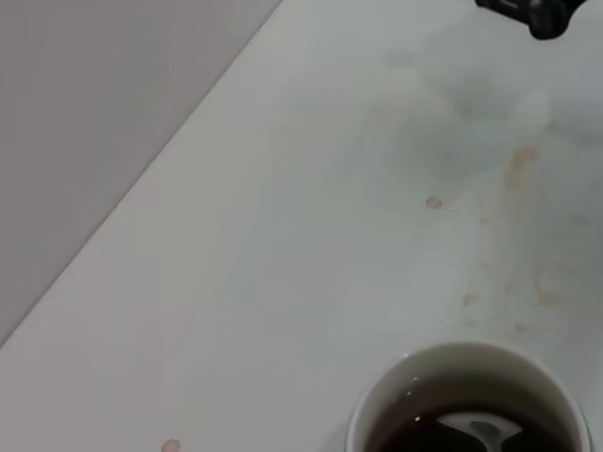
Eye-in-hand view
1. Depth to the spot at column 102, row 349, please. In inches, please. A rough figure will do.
19
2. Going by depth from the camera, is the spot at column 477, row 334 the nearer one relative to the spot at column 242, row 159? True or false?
true
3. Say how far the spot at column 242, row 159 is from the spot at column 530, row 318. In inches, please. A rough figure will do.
8
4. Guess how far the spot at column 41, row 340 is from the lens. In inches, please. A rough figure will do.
19
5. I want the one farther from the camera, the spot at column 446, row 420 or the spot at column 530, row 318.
spot at column 530, row 318
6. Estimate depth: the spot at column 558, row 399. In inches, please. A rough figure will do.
13
